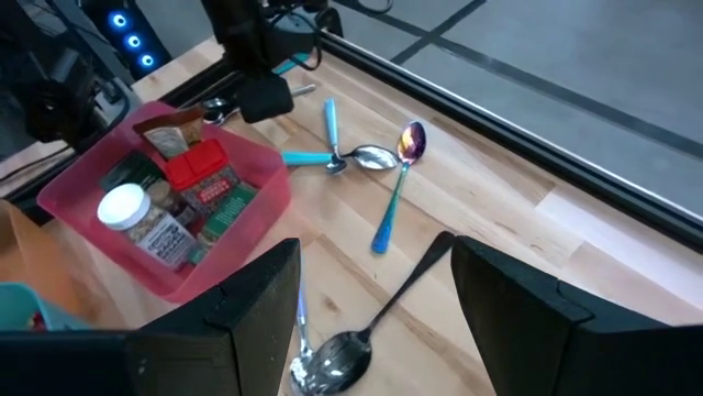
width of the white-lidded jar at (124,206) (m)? 0.040 meters
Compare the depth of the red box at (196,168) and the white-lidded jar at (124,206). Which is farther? the red box
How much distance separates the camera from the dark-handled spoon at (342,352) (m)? 0.317 meters
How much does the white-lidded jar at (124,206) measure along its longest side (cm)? 10.5 centimeters
